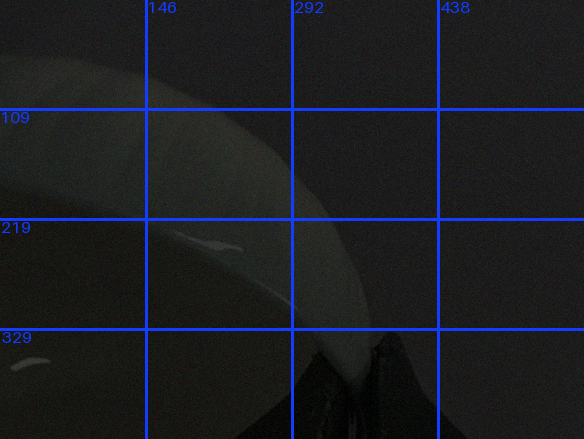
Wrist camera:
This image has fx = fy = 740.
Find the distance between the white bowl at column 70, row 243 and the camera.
Around 17.1 cm.

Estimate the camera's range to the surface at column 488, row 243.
Around 62.0 cm.

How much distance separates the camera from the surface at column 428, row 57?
Around 64.2 cm.

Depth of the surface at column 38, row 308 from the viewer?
Around 17.9 cm.

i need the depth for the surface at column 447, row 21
Around 63.4 cm.

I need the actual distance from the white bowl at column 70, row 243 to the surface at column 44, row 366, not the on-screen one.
Around 3.4 cm.

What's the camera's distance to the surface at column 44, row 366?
Around 18.4 cm.

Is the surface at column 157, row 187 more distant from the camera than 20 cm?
No.

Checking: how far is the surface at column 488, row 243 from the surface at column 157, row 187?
Around 54.3 cm.

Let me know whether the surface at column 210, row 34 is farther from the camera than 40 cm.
Yes.

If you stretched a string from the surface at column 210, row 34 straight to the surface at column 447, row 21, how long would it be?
Around 23.1 cm.

